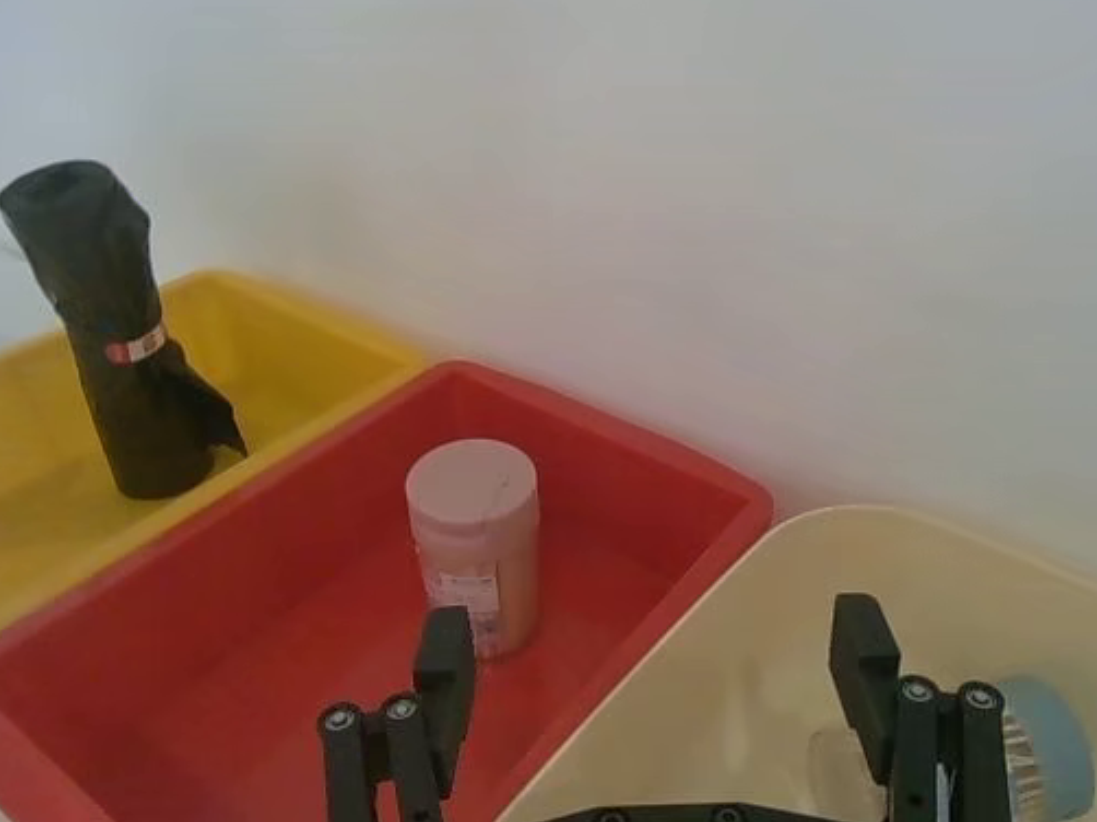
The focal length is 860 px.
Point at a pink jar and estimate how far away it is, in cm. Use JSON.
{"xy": [470, 490], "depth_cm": 31.7}
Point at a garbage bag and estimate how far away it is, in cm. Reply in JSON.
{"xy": [77, 224], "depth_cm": 33.5}
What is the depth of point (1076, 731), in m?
0.29
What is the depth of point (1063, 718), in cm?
29.1
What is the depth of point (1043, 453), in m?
0.30
